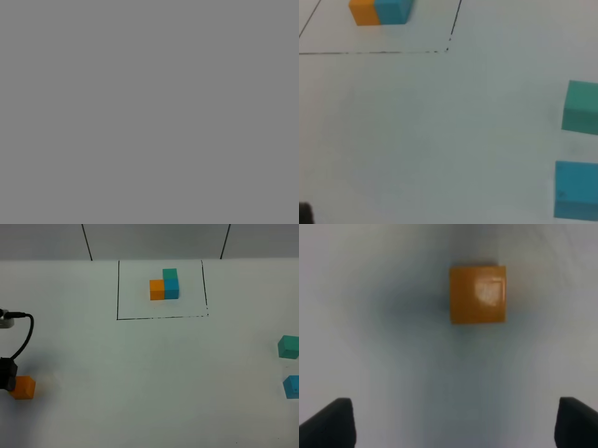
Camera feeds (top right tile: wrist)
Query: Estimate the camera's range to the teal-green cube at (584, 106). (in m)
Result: 0.380
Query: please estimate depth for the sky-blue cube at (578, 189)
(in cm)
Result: 33.3
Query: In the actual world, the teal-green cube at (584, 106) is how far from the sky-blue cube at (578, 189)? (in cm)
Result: 9.0
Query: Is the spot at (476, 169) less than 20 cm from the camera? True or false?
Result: False
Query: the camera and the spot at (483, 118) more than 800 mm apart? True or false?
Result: False
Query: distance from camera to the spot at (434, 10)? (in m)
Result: 0.591
